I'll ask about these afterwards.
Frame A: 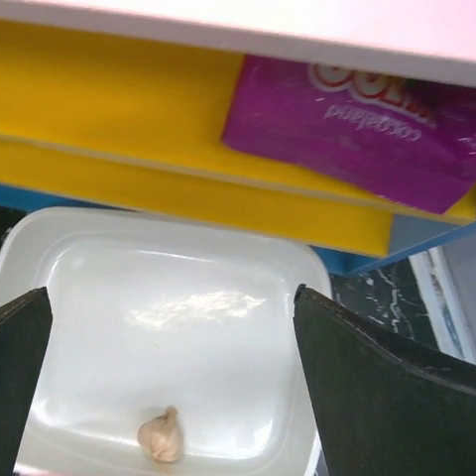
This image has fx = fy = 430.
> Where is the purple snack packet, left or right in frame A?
right
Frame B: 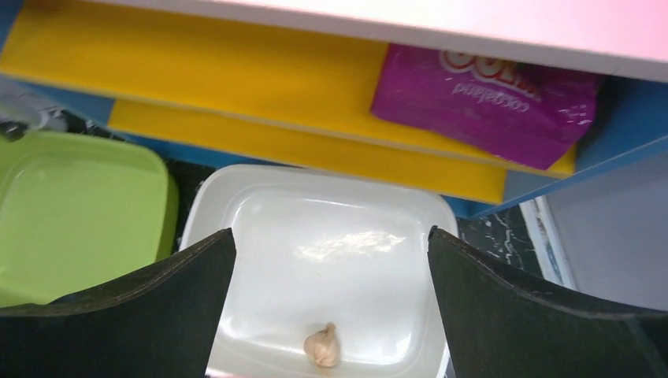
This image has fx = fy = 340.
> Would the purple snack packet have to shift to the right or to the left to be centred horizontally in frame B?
left
